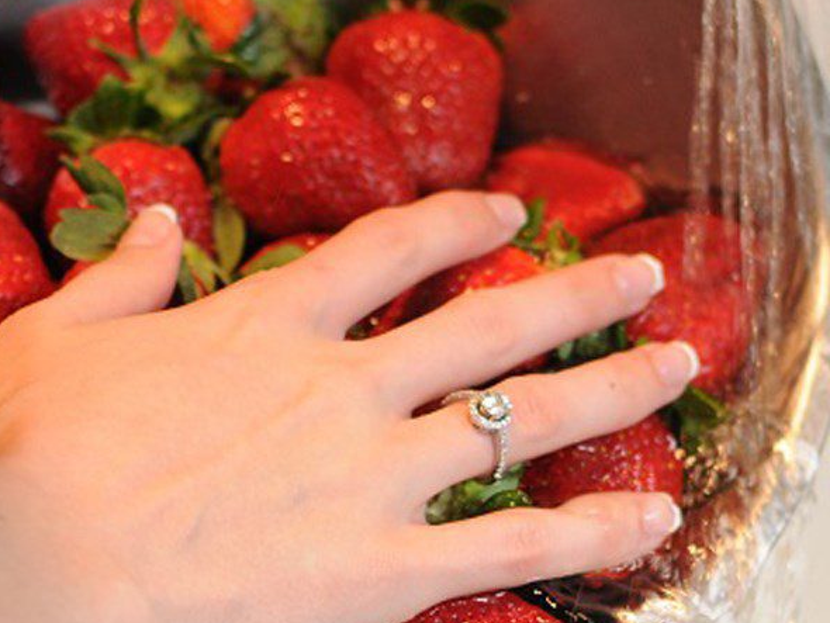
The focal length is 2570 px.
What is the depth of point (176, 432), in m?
0.506
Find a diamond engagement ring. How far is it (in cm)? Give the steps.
Pixel: (488, 421)
Opposite edges: (474, 391), (508, 464)
Size in the image = √((508 − 474)² + (464 − 391)²) = 81 px
Actual size ≈ 1.7 cm
Depth = focal length × actual size ÷ size in the image = 2570 × 1.7 ÷ 81 = 53.9 cm
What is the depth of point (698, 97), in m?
0.645
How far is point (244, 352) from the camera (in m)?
0.530
